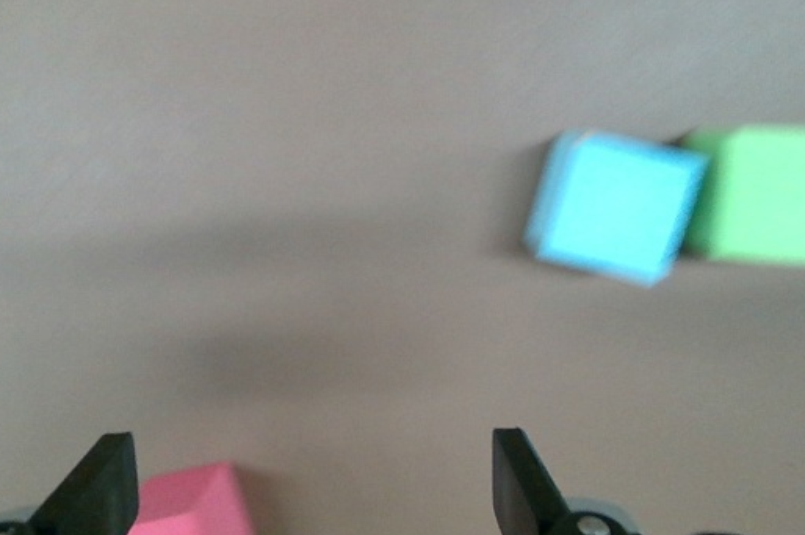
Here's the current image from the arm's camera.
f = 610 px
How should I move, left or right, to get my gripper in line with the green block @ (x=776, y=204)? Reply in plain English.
Aligning the TCP with the green block @ (x=776, y=204) requires a shift to the right.
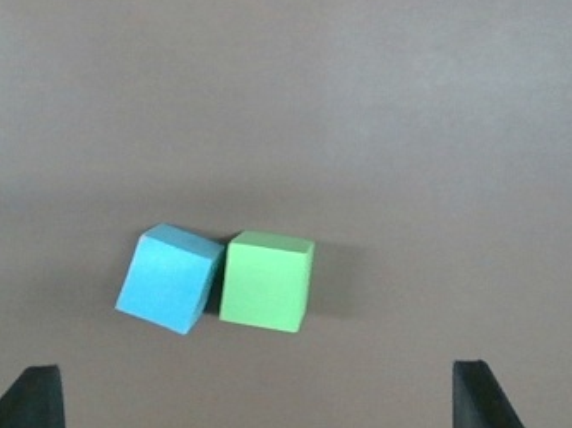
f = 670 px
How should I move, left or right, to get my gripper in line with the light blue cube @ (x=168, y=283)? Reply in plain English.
Aligning the TCP with the light blue cube @ (x=168, y=283) requires a shift to the left.
